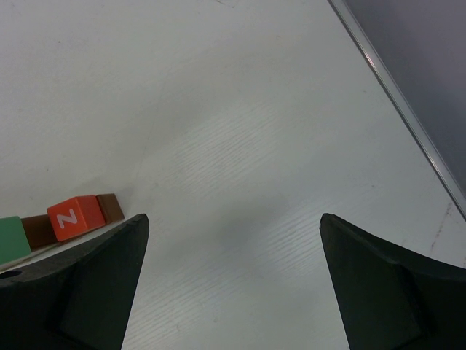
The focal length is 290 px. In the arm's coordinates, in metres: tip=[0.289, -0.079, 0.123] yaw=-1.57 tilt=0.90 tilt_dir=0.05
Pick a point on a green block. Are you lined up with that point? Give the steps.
Green block: at (15, 248)
Going straight down, the gripper lands at: (245, 201)
Offset right in the image ≈ -0.158 m
Offset up in the image ≈ -0.029 m
Image right, in the arm's axes = (cos(yaw), sin(yaw)) = (cos(-1.57), sin(-1.57)) = (0.001, -1.000)
Image up, in the arm's axes = (-sin(yaw), cos(yaw)) = (1.000, 0.001)
Move = offset right * image right + offset up * image up = -0.158 * (0.001, -1.000) + (-0.029) * (1.000, 0.001) = (-0.029, 0.158) m
New position = tip + move = (0.289, -0.079) + (-0.029, 0.158) = (0.260, 0.079) m
Length of the move = sqrt((-0.029)^2 + 0.158^2) = 0.161 m
Lined up (within 0.02 m)? 0.161 >= 0.02, so no
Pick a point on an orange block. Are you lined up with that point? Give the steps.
Orange block: at (78, 215)
Going straight down, the gripper lands at: (245, 201)
Offset right in the image ≈ -0.136 m
Offset up in the image ≈ -0.010 m
Image right, in the arm's axes = (cos(yaw), sin(yaw)) = (cos(-1.57), sin(-1.57)) = (0.001, -1.000)
Image up, in the arm's axes = (-sin(yaw), cos(yaw)) = (1.000, 0.001)
Move = offset right * image right + offset up * image up = -0.136 * (0.001, -1.000) + (-0.010) * (1.000, 0.001) = (-0.010, 0.136) m
New position = tip + move = (0.289, -0.079) + (-0.010, 0.136) = (0.279, 0.057) m
Length of the move = sqrt((-0.010)^2 + 0.136^2) = 0.136 m
Lined up (within 0.02 m)? 0.136 >= 0.02, so no
